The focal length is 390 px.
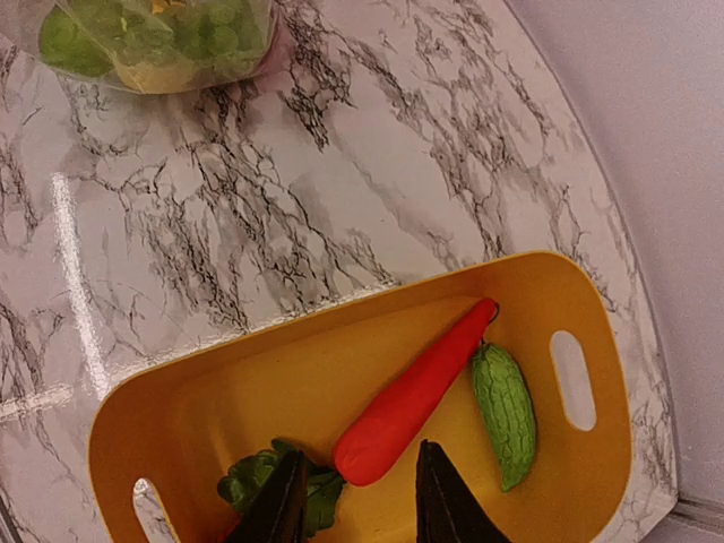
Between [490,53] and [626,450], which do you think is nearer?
[626,450]

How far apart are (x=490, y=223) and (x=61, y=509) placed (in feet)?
1.501

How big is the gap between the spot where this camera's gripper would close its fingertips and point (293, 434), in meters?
0.195

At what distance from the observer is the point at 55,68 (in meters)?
0.216

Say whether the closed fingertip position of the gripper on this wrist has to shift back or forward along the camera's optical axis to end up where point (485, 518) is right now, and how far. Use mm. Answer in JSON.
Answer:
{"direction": "back", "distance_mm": 34}

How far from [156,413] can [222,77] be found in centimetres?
23.5

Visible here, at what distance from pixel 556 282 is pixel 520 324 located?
6.5 cm

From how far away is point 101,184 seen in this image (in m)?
0.275

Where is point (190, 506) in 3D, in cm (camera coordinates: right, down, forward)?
(-11.5, 16.8, 22.4)

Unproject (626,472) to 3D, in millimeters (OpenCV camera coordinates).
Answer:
(190, 142, 199)

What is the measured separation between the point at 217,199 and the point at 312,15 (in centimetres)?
22.7

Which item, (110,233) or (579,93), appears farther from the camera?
(579,93)

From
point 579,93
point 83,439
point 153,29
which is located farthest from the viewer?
point 579,93

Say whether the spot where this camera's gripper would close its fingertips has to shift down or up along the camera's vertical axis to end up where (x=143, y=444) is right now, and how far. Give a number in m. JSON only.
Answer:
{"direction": "down", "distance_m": 0.054}

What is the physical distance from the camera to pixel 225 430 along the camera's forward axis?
0.853 ft

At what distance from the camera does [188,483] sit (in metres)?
0.237

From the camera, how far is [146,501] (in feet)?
0.776

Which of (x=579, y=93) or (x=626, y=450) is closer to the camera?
(x=626, y=450)

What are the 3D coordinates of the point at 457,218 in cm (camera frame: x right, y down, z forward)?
(9.3, -4.4, 33.4)

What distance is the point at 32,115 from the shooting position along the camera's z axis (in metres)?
0.269

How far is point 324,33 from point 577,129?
1.022ft

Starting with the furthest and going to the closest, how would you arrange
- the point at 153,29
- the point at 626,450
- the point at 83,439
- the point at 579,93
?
the point at 579,93, the point at 83,439, the point at 626,450, the point at 153,29

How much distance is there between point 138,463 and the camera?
0.183 m

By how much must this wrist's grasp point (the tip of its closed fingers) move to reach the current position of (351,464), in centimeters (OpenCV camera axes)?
(-0.2, 7.9, 14.4)

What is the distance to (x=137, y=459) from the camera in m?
0.183

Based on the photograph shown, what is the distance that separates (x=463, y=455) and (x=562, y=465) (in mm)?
85

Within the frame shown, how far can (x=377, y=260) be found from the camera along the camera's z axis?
311mm
